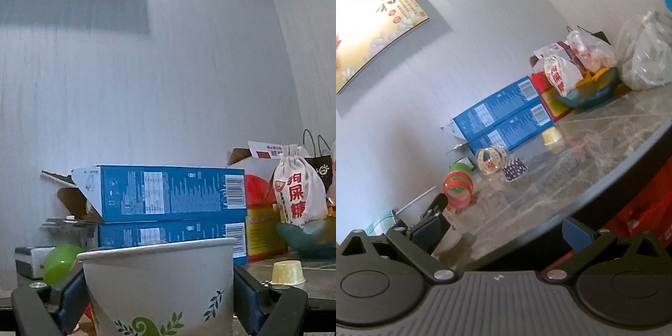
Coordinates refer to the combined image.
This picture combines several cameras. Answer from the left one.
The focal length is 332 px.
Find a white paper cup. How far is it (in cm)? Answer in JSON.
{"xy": [161, 301], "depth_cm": 10.9}
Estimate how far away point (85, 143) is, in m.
0.842
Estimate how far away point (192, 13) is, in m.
1.039
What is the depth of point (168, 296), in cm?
10.9
